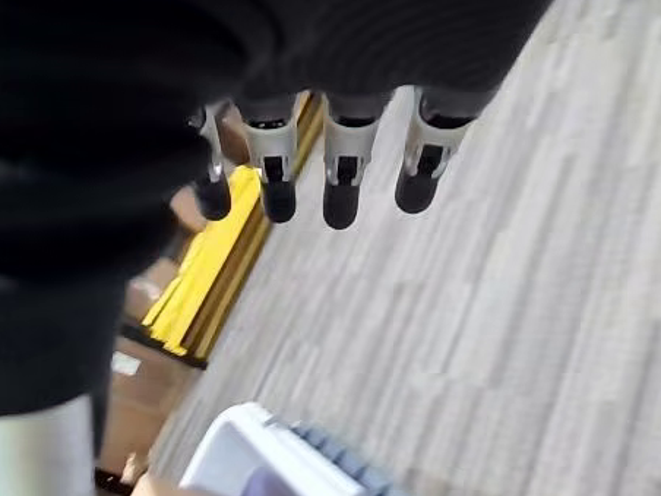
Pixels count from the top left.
Along the camera's viewing axis, point column 585, row 357 is 66 cm out.
Depth-wise, point column 426, row 100 exceeds point column 54, row 449 by 3 cm.
Looking through the camera, point column 385, row 461 is about 81 cm away.
Point column 585, row 357 lies at a distance from point column 426, row 100 of about 66 cm.
Seen from the camera, point column 201, row 480 lies at a depth of 41 cm.
